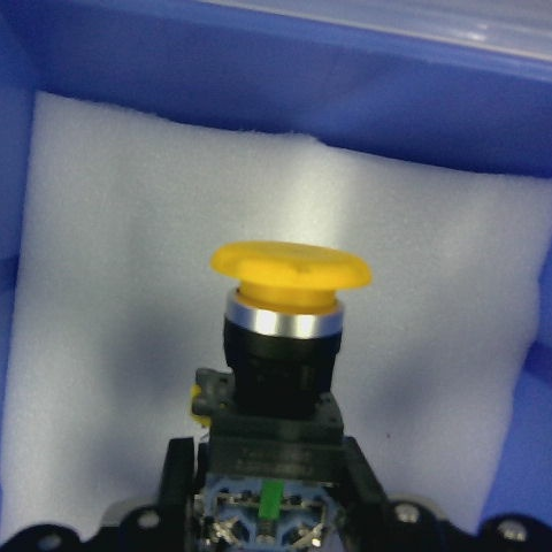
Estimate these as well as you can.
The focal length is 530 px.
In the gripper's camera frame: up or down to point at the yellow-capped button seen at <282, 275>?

up

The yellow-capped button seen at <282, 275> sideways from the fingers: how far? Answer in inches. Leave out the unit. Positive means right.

0.1

